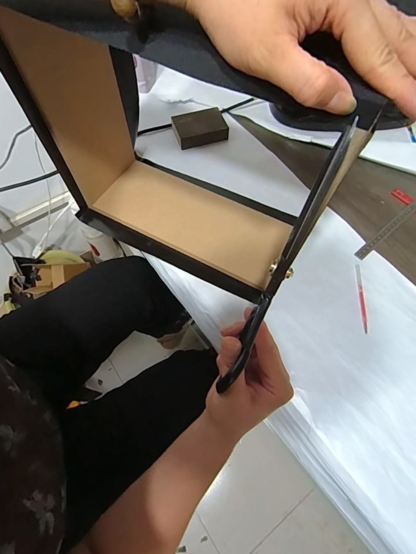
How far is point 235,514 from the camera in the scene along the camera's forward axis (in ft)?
2.945

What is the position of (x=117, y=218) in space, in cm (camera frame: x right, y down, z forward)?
(-14.8, -9.6, 47.1)

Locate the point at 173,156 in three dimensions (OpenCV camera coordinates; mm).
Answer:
(-66, -231, 553)

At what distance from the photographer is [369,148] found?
538mm

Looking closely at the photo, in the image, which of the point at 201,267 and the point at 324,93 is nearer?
the point at 324,93

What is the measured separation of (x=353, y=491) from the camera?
12.96 inches

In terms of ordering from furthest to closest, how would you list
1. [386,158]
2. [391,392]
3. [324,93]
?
[386,158], [391,392], [324,93]

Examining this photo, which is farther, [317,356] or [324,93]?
[317,356]

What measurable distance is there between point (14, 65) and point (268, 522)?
1179mm

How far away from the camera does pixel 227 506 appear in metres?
0.914

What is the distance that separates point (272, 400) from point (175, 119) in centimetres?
52.9

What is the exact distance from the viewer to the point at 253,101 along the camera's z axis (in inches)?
24.48

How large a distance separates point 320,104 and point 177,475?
0.353 meters

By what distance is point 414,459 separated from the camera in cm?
32.9

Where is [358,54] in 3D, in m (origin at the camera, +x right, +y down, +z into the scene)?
(0.083, -0.123, 0.159)

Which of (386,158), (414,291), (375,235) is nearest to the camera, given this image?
(414,291)

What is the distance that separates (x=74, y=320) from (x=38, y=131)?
0.325m

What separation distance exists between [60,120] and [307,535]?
1.186 metres

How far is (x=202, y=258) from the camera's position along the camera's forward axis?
43.8cm

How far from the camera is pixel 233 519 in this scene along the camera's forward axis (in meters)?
0.888

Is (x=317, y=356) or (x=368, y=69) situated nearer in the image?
(x=368, y=69)

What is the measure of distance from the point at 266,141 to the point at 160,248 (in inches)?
12.54

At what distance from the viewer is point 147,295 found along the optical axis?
0.577 metres
